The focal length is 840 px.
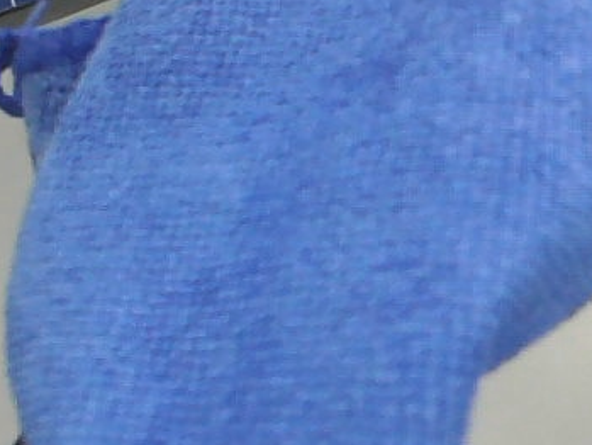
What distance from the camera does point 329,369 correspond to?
3.57 inches

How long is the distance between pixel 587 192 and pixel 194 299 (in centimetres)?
4.6

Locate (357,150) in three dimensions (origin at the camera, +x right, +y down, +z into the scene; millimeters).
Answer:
(7, -8, 99)

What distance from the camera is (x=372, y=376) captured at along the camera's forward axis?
0.296 feet

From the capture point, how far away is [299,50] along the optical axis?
10.4cm

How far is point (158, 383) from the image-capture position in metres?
0.091

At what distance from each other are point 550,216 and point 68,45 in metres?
0.067

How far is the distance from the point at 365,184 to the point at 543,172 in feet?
0.064

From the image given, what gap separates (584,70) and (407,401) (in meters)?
0.044

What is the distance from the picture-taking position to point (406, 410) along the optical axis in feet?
0.291

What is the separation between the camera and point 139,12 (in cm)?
10.5

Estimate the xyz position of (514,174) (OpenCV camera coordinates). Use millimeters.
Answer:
(24, -5, 96)

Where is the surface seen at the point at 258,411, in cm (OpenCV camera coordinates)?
(-0.4, 2.0, 9.1)

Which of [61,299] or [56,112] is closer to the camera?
[61,299]

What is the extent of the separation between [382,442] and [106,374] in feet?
0.098

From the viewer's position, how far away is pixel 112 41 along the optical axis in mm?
105

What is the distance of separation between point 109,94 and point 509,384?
127.3cm

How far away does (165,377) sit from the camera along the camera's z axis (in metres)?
0.092

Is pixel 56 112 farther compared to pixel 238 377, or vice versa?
pixel 56 112

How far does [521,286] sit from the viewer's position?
94 millimetres
